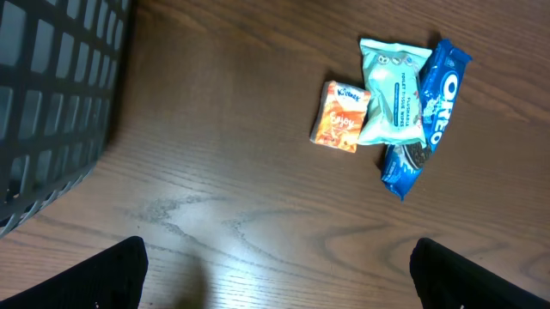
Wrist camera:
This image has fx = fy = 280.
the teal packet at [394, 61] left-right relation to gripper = right
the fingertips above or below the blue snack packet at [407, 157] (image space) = below
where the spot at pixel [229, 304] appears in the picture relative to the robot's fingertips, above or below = below
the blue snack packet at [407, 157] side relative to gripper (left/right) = right
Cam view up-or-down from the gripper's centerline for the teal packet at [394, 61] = up
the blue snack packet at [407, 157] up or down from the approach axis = down
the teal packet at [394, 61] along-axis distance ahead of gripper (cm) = 25.4
